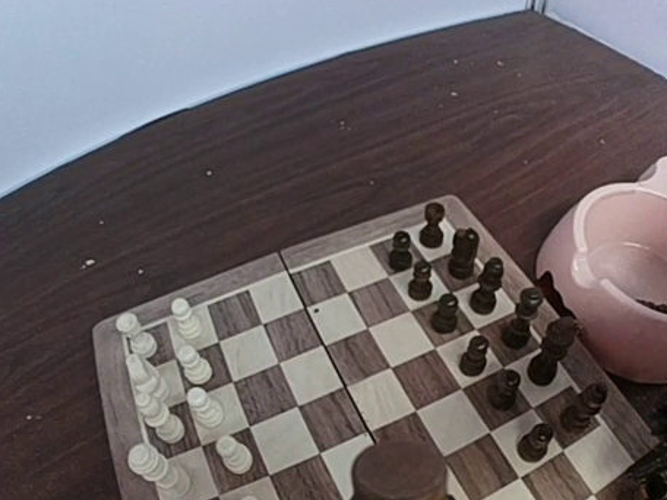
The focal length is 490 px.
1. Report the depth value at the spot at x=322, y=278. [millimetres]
Close to 326 mm.
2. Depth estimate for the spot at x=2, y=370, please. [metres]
0.32 m or so.
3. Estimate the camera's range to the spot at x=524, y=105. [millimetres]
Looks like 506 mm.
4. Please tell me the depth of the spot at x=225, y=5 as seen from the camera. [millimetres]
That's 516 mm.
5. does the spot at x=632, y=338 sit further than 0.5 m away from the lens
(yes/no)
no
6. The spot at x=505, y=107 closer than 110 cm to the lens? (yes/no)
yes
